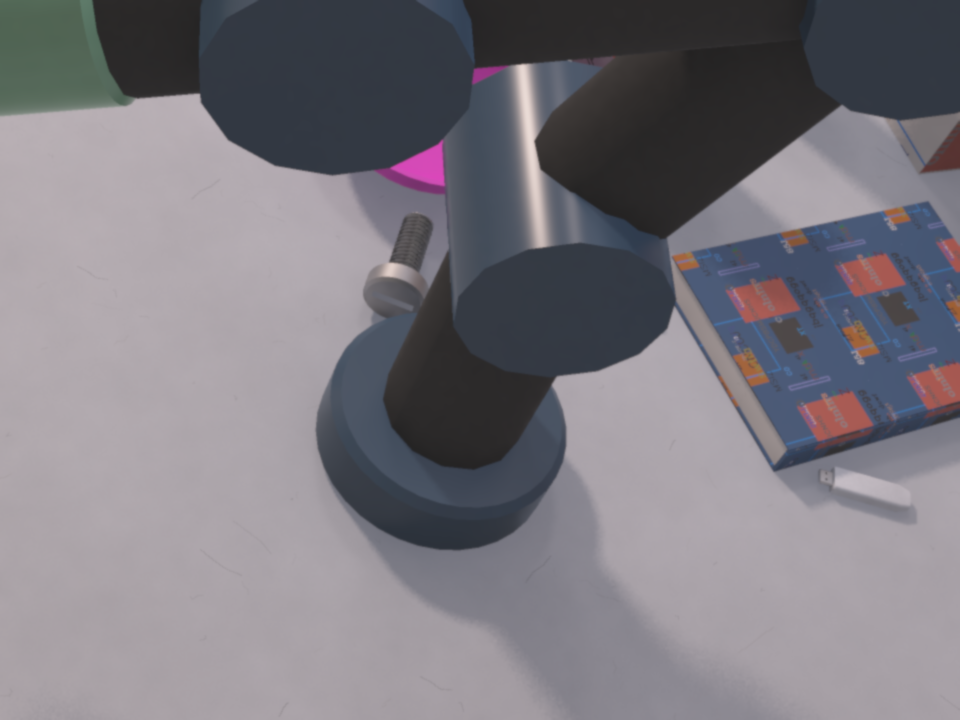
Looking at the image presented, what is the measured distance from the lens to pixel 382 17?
1.828 feet

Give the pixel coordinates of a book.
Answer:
(831, 330)

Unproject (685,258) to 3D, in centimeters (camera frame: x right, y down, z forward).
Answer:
(10.5, -5.2, 97.0)

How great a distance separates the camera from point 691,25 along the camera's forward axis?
1.981 ft

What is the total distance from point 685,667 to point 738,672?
0.03m

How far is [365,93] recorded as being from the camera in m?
0.58

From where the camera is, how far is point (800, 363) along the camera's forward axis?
3.127ft

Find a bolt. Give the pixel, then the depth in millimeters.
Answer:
[402,271], 892 millimeters

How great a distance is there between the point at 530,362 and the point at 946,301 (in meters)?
0.35

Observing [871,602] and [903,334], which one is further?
[903,334]

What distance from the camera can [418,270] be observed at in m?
0.91

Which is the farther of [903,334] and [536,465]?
[903,334]

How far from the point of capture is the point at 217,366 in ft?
2.84

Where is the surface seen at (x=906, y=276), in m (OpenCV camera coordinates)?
(0.228, -0.045, 1.014)

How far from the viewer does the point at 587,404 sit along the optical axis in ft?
3.02

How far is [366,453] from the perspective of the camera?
2.691ft

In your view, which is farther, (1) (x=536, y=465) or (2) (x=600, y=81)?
(1) (x=536, y=465)

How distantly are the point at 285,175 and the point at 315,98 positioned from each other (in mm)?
364

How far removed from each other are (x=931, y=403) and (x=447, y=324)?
0.31m
